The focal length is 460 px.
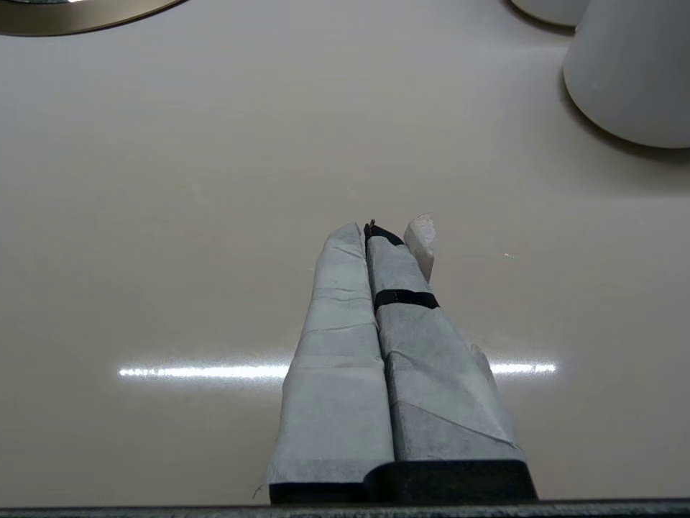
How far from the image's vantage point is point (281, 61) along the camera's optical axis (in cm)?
25.9

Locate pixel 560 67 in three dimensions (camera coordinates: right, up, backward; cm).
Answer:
(11.7, 10.4, -25.6)

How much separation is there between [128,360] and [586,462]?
16.5cm

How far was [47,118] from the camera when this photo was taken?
236 millimetres

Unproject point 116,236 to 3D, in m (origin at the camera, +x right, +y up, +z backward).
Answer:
(-0.100, 0.010, -0.199)

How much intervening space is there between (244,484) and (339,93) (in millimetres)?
190

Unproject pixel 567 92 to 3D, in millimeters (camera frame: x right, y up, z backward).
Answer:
(116, 87, -246)

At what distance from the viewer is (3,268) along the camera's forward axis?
0.190 m

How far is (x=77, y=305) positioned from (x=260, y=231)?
8.0cm

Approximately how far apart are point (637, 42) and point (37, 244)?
0.265 meters

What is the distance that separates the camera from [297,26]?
27.6 centimetres

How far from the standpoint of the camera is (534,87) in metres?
0.249

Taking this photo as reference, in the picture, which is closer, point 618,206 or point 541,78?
point 618,206

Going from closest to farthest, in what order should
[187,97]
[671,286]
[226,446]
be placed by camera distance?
[226,446]
[671,286]
[187,97]

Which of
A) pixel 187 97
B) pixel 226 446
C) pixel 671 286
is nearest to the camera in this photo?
pixel 226 446

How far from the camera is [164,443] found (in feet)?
0.513

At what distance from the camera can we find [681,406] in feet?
0.541

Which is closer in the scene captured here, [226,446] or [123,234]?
[226,446]

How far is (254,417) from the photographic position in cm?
16.1

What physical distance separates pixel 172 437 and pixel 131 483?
19 mm

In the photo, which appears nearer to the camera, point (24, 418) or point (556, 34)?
point (24, 418)

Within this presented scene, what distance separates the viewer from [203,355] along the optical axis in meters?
0.172

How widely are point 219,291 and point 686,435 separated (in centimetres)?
17.5
